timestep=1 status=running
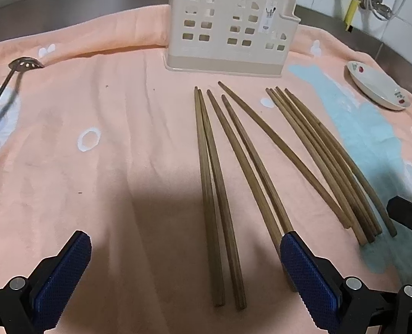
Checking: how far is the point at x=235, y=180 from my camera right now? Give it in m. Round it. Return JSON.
{"result_m": 0.20}

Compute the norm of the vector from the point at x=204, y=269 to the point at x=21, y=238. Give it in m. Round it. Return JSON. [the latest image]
{"result_m": 0.14}

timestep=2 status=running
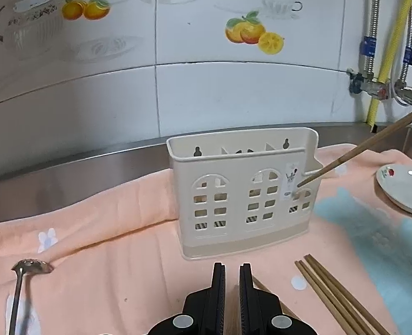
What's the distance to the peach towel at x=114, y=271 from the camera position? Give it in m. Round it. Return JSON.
{"result_m": 0.29}

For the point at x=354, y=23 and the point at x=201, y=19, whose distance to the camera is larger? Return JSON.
{"result": "point at x=354, y=23"}

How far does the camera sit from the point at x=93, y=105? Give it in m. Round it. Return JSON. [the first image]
{"result_m": 0.23}

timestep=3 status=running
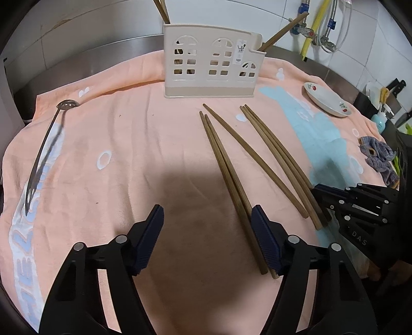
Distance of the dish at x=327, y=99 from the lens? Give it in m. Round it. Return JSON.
{"result_m": 0.39}

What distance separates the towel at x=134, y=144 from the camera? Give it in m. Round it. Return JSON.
{"result_m": 0.19}

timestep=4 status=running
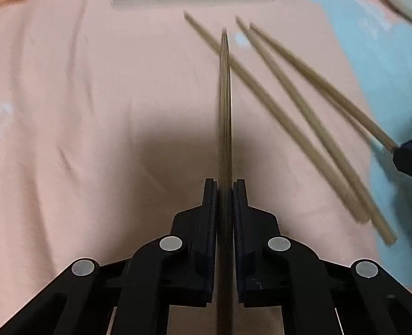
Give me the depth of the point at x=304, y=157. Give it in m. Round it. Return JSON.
{"result_m": 0.18}

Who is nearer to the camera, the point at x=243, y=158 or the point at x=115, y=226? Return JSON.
{"result": "point at x=115, y=226"}

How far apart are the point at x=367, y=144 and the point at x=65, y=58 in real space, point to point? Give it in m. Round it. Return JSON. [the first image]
{"result_m": 0.47}

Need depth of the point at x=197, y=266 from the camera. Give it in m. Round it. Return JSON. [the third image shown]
{"result_m": 0.12}

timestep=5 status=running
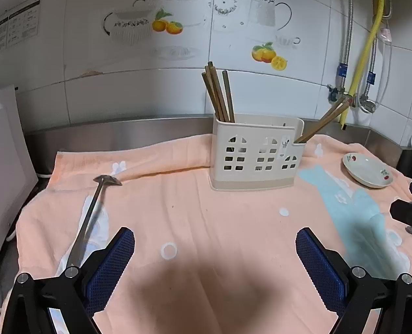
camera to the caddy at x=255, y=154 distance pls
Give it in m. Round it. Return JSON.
{"result_m": 0.36}

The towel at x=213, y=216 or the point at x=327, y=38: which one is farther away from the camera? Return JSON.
{"result": "point at x=327, y=38"}

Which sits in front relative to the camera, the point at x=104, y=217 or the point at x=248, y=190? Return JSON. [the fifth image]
{"result": "point at x=104, y=217"}

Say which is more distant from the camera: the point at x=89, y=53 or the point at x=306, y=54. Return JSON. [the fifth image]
{"result": "point at x=306, y=54"}

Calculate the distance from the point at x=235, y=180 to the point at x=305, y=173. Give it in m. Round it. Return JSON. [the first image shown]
{"result_m": 0.08}

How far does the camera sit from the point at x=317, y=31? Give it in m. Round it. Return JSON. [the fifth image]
{"result_m": 0.38}

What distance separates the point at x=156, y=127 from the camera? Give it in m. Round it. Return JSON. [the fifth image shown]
{"result_m": 0.42}

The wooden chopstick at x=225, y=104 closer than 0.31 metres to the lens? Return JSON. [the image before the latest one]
{"result": true}

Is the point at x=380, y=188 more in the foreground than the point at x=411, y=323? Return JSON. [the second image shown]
{"result": false}

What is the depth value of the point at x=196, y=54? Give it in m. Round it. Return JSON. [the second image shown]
{"result_m": 0.34}

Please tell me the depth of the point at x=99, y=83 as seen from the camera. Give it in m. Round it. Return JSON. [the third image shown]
{"result_m": 0.26}

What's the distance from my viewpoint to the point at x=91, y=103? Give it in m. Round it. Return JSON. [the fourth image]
{"result_m": 0.19}

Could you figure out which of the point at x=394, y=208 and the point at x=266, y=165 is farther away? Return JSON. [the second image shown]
{"result": "point at x=394, y=208"}

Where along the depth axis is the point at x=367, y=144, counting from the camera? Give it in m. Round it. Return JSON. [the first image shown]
{"result_m": 0.28}

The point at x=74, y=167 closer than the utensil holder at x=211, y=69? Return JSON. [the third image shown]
{"result": true}

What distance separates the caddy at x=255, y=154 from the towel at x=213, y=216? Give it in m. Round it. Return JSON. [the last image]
{"result_m": 0.14}

